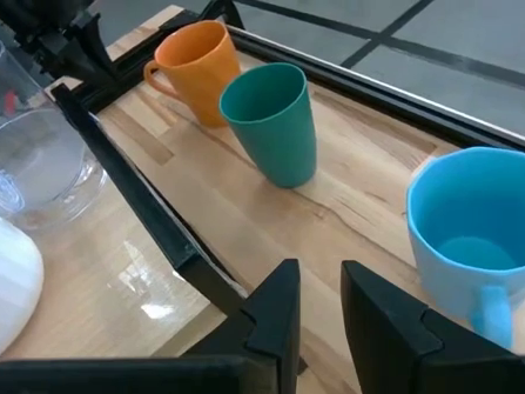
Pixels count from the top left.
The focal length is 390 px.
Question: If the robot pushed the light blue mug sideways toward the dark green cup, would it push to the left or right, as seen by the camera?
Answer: left

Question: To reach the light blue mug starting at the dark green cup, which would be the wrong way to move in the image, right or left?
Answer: left

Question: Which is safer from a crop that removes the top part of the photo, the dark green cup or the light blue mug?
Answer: the light blue mug

